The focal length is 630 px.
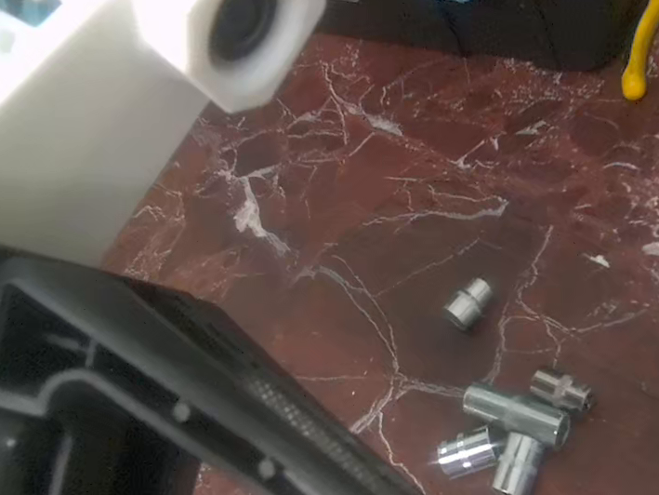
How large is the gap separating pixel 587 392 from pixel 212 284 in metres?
0.269

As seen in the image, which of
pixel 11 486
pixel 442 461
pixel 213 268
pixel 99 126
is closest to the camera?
pixel 11 486

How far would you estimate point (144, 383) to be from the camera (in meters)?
0.101

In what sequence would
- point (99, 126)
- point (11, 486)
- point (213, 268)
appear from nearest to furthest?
point (11, 486)
point (99, 126)
point (213, 268)

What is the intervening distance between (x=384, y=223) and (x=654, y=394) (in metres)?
0.185

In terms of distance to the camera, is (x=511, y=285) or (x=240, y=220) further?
(x=240, y=220)

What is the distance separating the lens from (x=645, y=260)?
0.289 meters

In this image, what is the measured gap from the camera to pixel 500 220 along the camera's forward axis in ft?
1.131

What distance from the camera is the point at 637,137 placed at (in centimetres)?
32.4

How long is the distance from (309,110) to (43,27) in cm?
37.1

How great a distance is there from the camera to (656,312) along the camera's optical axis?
10.76 inches

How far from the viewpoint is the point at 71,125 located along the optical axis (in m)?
0.127

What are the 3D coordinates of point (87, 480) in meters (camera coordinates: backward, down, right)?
(-0.106, 0.037, -0.040)

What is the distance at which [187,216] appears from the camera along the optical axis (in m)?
0.501

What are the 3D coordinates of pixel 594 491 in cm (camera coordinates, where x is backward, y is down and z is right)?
(-25.0, 9.8, 11.4)

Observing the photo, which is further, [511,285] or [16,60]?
[511,285]

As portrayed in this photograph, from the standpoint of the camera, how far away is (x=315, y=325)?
0.379m

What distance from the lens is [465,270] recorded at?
34.1 centimetres

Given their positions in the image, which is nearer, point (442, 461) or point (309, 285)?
point (442, 461)

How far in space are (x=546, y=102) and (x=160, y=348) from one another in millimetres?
322

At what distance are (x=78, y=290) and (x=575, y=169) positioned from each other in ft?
0.963

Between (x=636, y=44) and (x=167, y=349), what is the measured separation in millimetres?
323

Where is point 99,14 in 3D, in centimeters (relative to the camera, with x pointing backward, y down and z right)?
(-11.8, -3.6, -3.8)
